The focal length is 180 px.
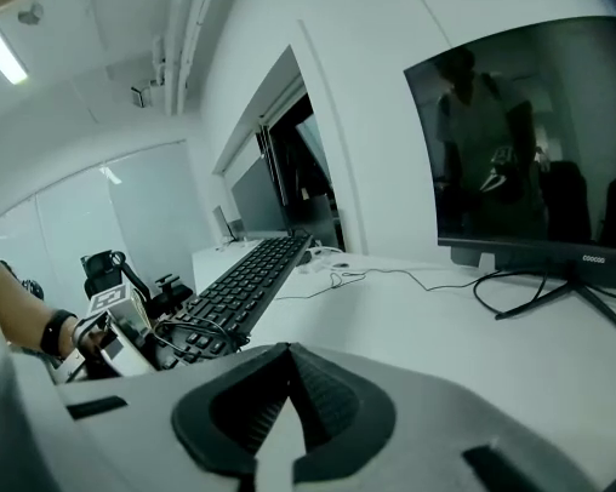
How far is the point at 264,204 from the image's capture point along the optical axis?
79.8 centimetres

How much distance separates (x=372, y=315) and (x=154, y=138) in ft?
10.190

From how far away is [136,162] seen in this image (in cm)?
174.0

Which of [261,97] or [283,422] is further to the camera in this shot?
[261,97]

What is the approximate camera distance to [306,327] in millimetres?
377

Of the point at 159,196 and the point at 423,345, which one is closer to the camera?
the point at 423,345

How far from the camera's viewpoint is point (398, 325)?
31.6 cm

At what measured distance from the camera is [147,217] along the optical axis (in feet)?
6.228

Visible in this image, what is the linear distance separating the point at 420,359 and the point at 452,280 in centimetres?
24.9

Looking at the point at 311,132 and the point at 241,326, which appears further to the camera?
the point at 311,132

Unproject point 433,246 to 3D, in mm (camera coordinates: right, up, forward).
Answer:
(413, 1, 549)

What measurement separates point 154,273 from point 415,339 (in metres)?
2.834

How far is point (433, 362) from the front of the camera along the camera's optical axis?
8.66 inches

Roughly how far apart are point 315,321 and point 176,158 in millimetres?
2814

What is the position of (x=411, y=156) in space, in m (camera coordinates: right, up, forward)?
(0.324, 0.276, 0.508)

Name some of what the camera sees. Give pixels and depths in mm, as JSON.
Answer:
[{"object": "keyboard", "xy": [244, 278], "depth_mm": 292}]

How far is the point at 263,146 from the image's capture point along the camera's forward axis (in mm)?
1405

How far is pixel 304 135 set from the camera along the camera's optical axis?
115.0cm
